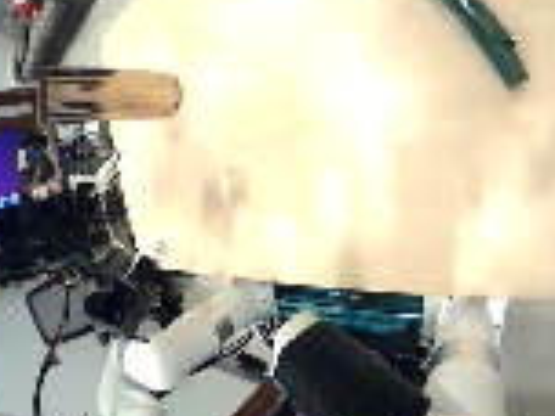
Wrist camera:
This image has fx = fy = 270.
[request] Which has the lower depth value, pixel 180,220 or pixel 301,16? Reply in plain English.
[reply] Pixel 301,16 is nearer.
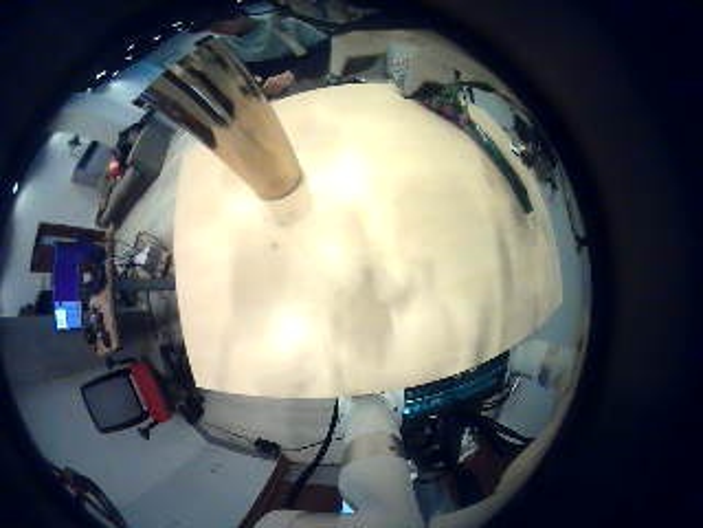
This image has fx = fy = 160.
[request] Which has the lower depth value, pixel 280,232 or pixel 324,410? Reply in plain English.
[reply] Pixel 280,232 is nearer.
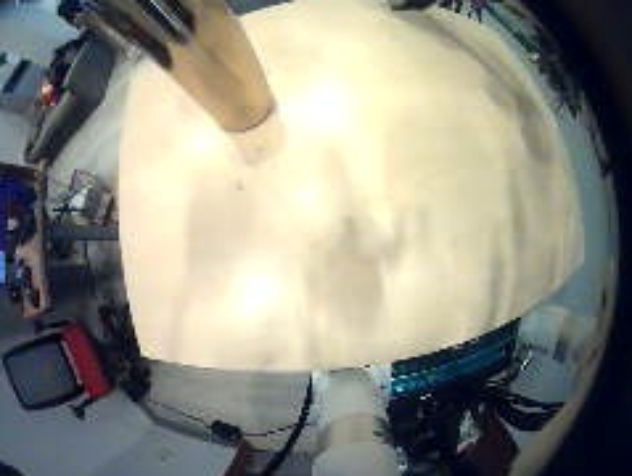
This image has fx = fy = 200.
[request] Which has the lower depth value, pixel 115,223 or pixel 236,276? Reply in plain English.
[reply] Pixel 236,276 is nearer.
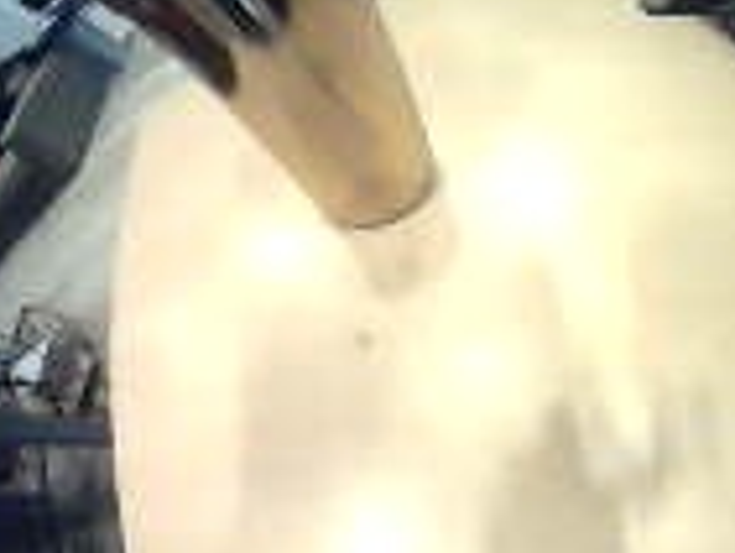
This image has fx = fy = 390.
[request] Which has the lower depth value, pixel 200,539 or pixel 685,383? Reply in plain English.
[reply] Pixel 685,383 is nearer.
